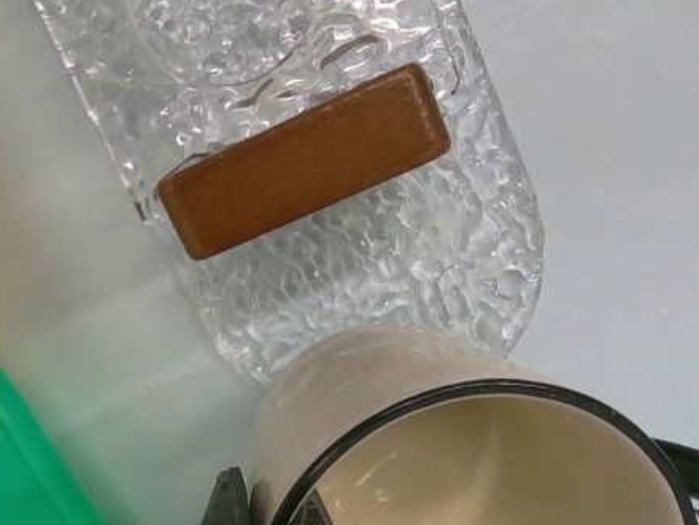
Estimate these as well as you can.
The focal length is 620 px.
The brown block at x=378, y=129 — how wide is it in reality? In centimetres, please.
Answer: 1.9
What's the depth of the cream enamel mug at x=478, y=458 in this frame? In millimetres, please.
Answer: 155
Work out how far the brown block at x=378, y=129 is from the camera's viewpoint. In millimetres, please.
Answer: 124
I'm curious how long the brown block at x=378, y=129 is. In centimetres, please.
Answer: 6.0
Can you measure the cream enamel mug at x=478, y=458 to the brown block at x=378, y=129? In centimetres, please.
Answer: 8.5
